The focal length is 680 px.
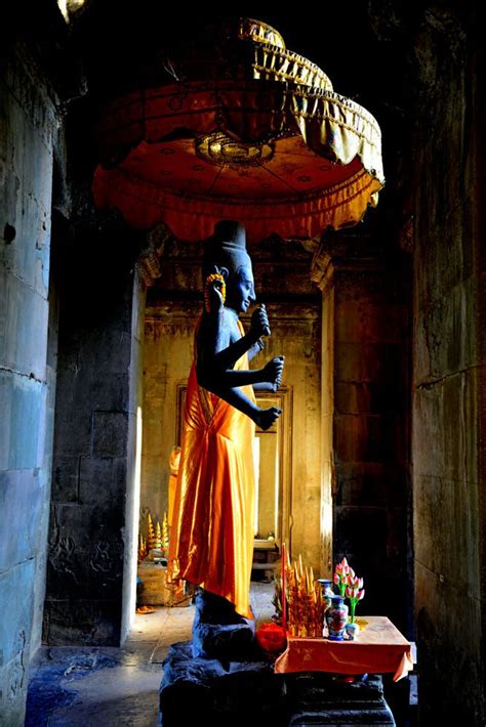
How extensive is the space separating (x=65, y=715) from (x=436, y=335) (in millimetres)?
4257

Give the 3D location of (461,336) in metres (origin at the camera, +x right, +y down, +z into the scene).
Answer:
(1.12, -0.14, 3.47)

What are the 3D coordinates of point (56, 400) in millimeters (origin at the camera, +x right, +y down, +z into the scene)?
(-2110, 424, 7723)

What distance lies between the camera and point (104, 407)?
25.3 feet

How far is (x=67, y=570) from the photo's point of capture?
753 centimetres

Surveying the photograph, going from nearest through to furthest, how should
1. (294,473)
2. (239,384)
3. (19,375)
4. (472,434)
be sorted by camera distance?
(472,434)
(19,375)
(239,384)
(294,473)

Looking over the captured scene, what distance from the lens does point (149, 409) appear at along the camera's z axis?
1158 centimetres

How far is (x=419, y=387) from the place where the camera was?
13.7ft

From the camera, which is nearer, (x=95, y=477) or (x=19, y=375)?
(x=19, y=375)

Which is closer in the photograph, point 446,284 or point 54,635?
point 446,284

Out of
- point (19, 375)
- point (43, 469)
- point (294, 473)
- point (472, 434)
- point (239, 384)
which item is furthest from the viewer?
point (294, 473)

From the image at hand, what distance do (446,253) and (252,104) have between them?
1560 millimetres

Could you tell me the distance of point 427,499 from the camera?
3969 millimetres

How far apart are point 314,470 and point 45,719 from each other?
6916 mm

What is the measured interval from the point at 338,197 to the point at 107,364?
324cm

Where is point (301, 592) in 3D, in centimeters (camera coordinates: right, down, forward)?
(46, 178, 529)

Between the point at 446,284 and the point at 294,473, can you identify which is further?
the point at 294,473

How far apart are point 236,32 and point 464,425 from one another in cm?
306

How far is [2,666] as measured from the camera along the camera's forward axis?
3652mm

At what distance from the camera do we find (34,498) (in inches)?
165

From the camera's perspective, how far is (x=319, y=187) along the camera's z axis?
21.1 feet

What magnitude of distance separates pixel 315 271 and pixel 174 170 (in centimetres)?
321

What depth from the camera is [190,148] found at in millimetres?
5820
